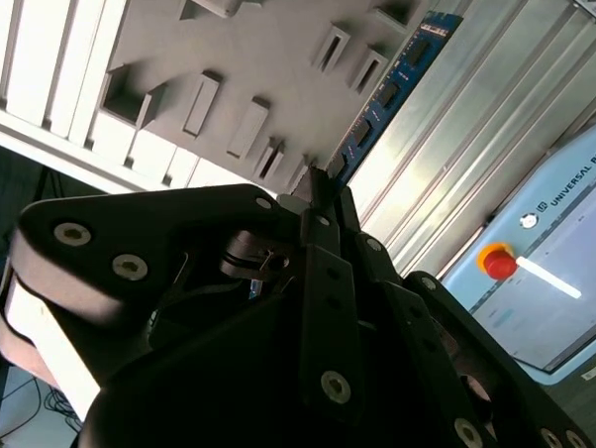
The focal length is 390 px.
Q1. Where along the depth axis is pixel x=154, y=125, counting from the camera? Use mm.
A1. roughly 359 millimeters

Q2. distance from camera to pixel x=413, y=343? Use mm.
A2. roughly 86 millimeters

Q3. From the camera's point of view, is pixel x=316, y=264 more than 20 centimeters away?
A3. no

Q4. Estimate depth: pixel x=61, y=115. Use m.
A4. roughly 0.360 meters

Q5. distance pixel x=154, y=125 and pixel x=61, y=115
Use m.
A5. roughly 0.088 meters

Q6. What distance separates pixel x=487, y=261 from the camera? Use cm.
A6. roughly 39.0 centimeters

